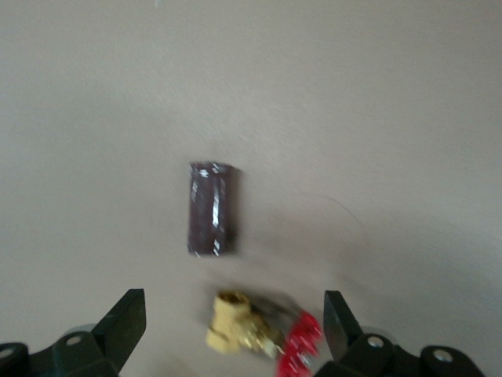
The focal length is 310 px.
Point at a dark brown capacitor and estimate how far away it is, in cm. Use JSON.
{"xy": [210, 208], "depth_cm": 20.5}
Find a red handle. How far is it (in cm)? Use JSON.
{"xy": [299, 346], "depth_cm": 17.5}
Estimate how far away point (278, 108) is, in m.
0.215
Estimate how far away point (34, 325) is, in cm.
25.9
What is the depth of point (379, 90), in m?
0.202
